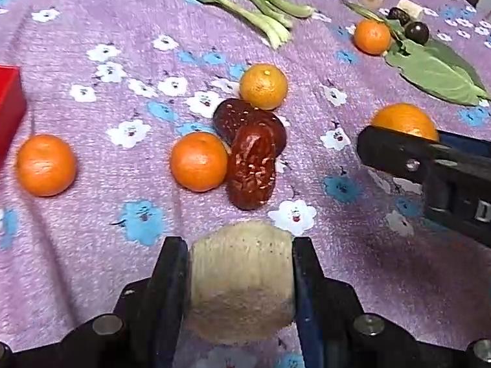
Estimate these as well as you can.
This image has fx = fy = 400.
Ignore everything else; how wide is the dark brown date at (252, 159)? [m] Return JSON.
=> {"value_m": 0.025}
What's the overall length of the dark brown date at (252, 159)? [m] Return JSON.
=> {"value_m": 0.046}
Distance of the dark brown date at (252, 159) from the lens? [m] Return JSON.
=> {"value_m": 0.206}
